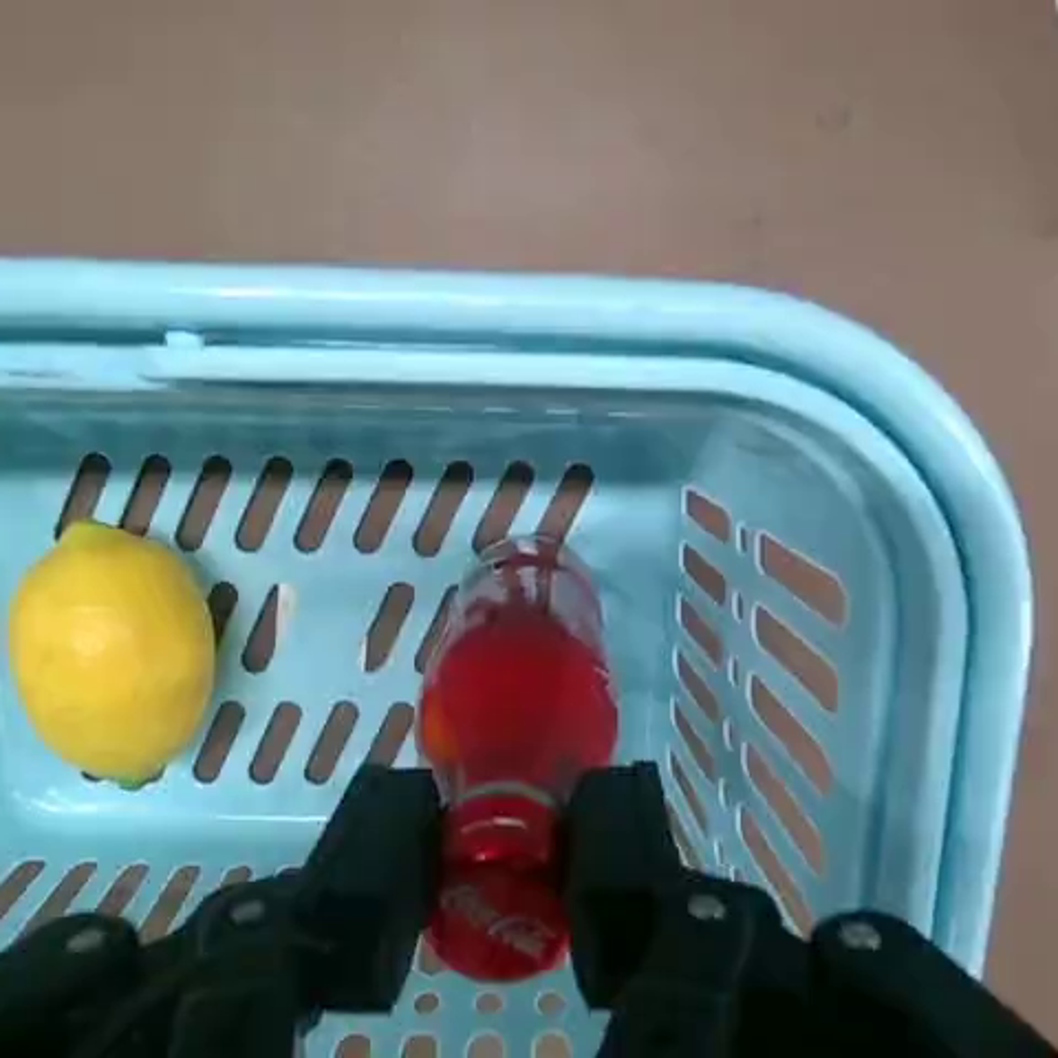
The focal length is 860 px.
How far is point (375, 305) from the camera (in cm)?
12.5
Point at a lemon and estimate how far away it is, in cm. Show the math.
Position in the image: (111, 649)
Opposite edges: (74, 766), (146, 539)
Size in the image = √((146 - 74)² + (766 - 539)²) = 238 px
Physical size ≈ 7.6 cm
Depth = focal length · physical size / size in the image = 860 · 7.6 / 238 = 27.5 cm
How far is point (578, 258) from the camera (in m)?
0.297
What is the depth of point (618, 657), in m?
0.326
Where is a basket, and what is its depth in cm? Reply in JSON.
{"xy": [514, 300], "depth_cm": 12.6}
